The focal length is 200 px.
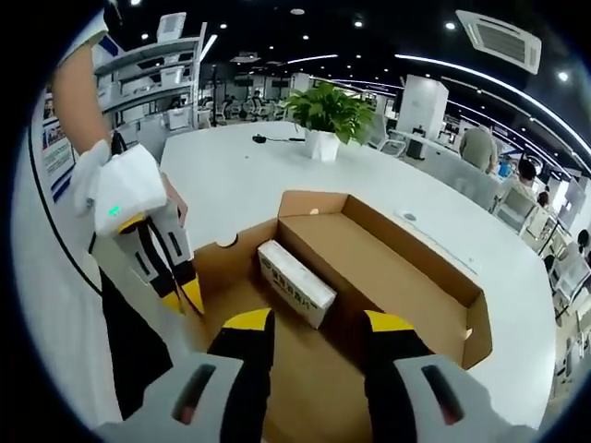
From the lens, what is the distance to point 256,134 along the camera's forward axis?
44.70 inches

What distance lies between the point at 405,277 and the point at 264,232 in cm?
20.4

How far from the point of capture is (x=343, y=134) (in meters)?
0.66

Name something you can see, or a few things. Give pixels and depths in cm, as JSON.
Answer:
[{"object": "white table", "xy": [240, 185], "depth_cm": 53.5}, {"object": "pack", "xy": [295, 282], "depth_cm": 21.7}]

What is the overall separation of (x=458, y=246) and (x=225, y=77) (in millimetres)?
2910

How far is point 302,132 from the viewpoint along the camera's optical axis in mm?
1280

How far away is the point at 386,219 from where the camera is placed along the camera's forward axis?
313mm

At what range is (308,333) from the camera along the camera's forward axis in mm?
227

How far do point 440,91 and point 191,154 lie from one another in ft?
18.48

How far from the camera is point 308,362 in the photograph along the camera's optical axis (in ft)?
0.64

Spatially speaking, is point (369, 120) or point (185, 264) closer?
point (185, 264)

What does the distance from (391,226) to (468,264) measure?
283 mm

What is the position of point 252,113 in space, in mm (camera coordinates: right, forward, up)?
(-1790, 5090, 3500)

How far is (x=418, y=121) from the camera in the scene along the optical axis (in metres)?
4.03

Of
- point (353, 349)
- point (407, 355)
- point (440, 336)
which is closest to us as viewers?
point (407, 355)

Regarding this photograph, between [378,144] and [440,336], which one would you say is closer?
[440,336]

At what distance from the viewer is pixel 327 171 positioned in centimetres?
69.1

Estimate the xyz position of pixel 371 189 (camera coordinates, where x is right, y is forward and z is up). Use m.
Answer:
(0.200, 0.613, 0.121)
